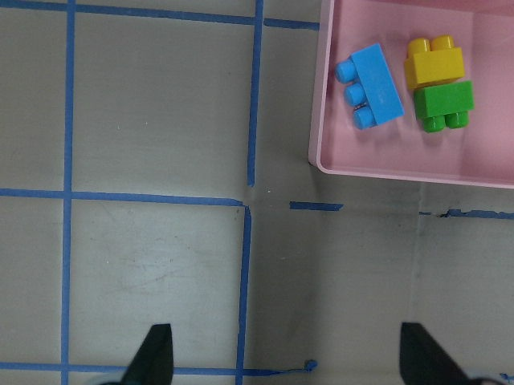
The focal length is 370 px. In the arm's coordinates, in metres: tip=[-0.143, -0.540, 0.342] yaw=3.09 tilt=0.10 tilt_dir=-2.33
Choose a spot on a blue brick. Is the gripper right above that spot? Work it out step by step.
Blue brick: at (373, 91)
Going straight down, the gripper lands at: (254, 226)
Gap right in the picture ≈ 0.152 m
Gap up in the picture ≈ 0.172 m
Picture right, in the arm's axes = (cos(yaw), sin(yaw)) = (cos(3.09), sin(3.09)) = (-0.999, 0.052)
Picture up, in the arm's axes = (-sin(yaw), cos(yaw)) = (-0.052, -0.999)
Move = gap right * picture right + gap up * picture up = 0.152 * (-0.999, 0.052) + 0.172 * (-0.052, -0.999) = (-0.161, -0.164) m
New position = tip + move = (-0.143, -0.540) + (-0.161, -0.164) = (-0.304, -0.704) m
Length of the move = sqrt((-0.161)^2 + (-0.164)^2) = 0.230 m
Lined up (within 0.02 m)? 0.230 >= 0.02, so no
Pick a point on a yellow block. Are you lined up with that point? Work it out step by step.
Yellow block: at (434, 63)
Going straight down, the gripper lands at: (254, 226)
Gap right in the picture ≈ 0.230 m
Gap up in the picture ≈ 0.206 m
Picture right, in the arm's axes = (cos(yaw), sin(yaw)) = (cos(3.09), sin(3.09)) = (-0.999, 0.052)
Picture up, in the arm's axes = (-sin(yaw), cos(yaw)) = (-0.052, -0.999)
Move = gap right * picture right + gap up * picture up = 0.230 * (-0.999, 0.052) + 0.206 * (-0.052, -0.999) = (-0.240, -0.194) m
New position = tip + move = (-0.143, -0.540) + (-0.240, -0.194) = (-0.383, -0.734) m
Length of the move = sqrt((-0.240)^2 + (-0.194)^2) = 0.309 m
Lined up (within 0.02 m)? 0.309 >= 0.02, so no
